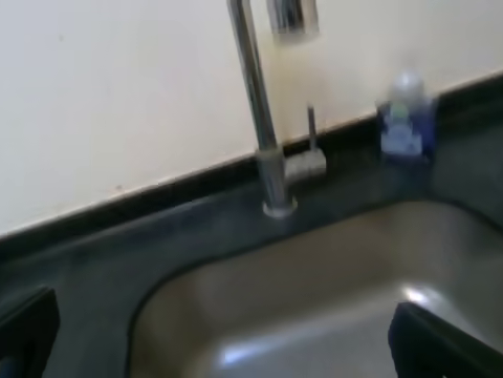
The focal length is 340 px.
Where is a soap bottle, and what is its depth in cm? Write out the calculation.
Position in the image: (406, 111)
Edges: (406, 70), (406, 162)
Size in pixels = 162 - 70 = 92 px
Physical size ≈ 12.0 cm
Distance = focal length * physical size / size in pixels = 340 * 12.0 / 92 = 44.3 cm
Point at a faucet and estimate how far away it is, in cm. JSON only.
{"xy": [282, 205], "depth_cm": 45.3}
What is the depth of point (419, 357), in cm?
8.5
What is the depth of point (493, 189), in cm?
39.0
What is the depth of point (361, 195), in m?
0.44
